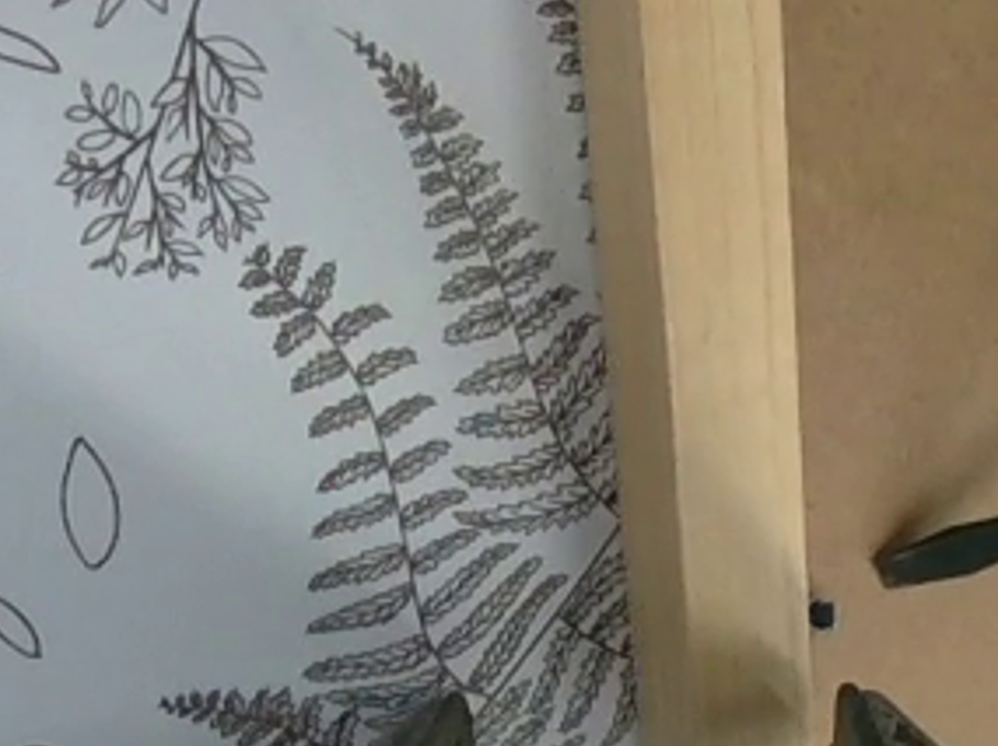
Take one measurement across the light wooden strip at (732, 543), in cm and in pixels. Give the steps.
Actual size: about 1.9 cm
Edges: (627, 550), (805, 539)
Size in the image = sqrt((805 - 627)^2 + (550 - 539)^2) = 178 px
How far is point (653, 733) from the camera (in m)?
0.158
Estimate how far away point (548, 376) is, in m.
0.146
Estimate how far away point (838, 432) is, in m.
0.161
